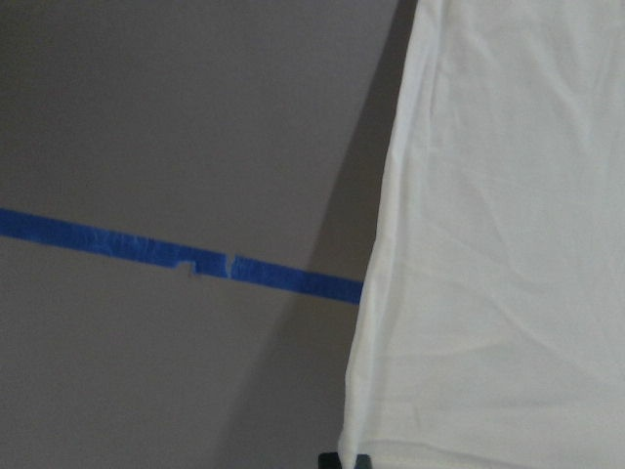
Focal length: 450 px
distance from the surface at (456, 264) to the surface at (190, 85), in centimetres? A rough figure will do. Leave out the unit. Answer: 13
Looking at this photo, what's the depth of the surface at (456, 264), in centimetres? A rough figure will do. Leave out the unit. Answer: 20
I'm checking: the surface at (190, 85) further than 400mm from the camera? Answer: no
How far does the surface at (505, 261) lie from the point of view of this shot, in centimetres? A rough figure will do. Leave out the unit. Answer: 21
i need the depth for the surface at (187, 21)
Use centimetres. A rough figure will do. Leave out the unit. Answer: 17
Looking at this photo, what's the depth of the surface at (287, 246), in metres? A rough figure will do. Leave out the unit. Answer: 0.19
